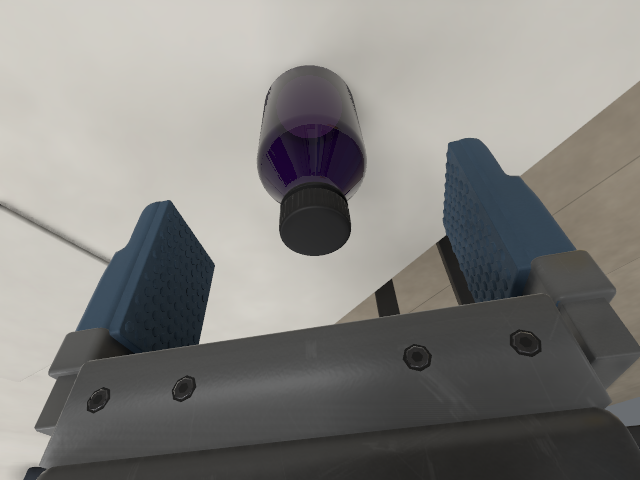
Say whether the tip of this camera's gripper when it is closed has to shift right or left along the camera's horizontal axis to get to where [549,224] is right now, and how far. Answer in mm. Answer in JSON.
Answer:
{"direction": "right", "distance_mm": 55}

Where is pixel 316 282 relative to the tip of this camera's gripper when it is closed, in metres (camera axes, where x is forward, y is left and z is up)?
(0.174, 0.001, -0.047)

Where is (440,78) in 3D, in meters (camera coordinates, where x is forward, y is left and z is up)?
(0.182, -0.062, 0.084)

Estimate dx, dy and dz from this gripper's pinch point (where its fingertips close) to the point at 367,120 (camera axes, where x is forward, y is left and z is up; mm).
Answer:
(66, -29, 57)

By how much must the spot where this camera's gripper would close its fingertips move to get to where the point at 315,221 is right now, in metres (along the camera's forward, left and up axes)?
(-0.010, -0.001, -0.004)

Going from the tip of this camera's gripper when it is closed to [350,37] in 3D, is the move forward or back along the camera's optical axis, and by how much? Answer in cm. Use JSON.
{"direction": "forward", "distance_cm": 3.5}

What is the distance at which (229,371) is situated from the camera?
0.066 m

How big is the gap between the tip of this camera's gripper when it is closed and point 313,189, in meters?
0.011

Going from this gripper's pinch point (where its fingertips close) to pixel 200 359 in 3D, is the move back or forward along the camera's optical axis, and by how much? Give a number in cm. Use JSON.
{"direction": "back", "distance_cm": 6.2}

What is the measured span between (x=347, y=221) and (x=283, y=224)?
0.073ft

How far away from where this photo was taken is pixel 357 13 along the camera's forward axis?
0.159 metres

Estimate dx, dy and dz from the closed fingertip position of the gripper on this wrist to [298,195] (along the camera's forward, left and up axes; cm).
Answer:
(-0.9, 0.5, 0.5)

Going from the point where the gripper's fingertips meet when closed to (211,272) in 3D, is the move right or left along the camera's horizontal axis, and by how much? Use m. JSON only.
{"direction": "left", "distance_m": 0.043}

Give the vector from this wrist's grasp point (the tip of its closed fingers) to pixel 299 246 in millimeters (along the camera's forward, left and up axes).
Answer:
(-1, 6, -13)

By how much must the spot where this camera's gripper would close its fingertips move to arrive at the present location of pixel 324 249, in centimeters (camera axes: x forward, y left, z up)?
(0.1, -0.4, -1.4)

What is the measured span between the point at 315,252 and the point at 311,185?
25 millimetres

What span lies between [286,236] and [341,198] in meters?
0.024

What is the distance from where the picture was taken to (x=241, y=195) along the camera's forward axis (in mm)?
232

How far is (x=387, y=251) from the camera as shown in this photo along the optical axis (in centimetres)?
27.9

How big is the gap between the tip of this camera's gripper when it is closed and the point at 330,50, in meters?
0.090
